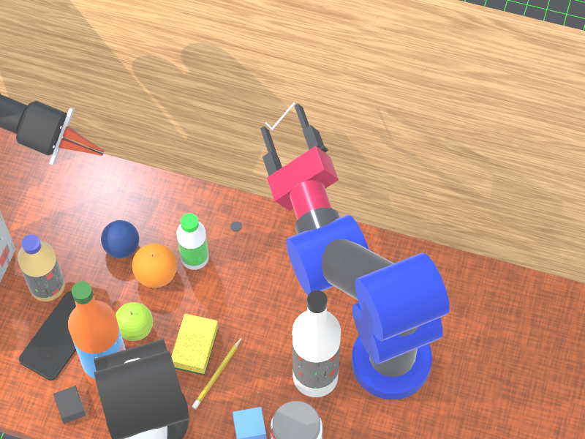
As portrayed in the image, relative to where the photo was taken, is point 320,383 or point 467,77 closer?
point 320,383

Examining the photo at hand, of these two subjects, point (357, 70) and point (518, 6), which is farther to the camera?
point (518, 6)

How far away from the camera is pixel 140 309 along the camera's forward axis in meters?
2.270

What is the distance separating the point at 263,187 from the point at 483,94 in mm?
691

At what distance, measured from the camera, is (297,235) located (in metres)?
2.208

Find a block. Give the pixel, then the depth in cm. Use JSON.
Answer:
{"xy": [69, 404], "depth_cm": 222.3}

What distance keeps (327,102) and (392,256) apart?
1.178ft

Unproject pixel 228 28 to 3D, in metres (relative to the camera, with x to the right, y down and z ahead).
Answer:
(-0.116, -0.348, 2.456)

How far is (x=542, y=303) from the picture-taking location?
91.89 inches

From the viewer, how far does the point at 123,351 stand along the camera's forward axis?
207.7 centimetres

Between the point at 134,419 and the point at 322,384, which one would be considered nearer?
the point at 134,419

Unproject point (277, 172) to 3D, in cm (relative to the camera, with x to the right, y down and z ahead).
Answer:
(-2.6, -8.1, 232.4)

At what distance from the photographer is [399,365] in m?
2.193

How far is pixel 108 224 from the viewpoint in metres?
2.350

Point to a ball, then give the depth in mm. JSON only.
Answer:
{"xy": [120, 238], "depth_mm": 2329}

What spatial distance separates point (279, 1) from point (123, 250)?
1.671ft

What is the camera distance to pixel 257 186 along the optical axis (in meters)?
2.935

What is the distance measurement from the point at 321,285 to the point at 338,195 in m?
0.690

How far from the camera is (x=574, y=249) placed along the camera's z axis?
2.751m
